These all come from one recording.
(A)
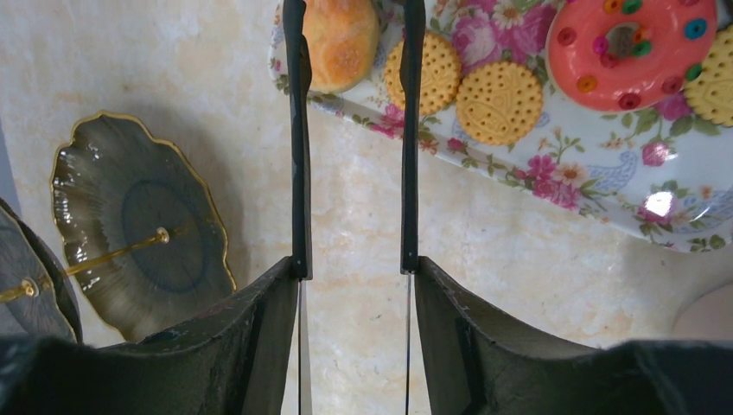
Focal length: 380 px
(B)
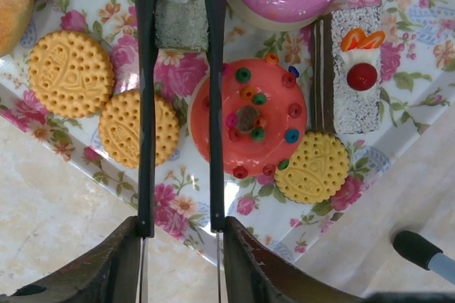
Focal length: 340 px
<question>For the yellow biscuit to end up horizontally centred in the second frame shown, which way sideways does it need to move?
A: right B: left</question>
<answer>A: right</answer>
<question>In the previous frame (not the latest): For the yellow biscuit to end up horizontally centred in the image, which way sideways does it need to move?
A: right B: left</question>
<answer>B: left</answer>
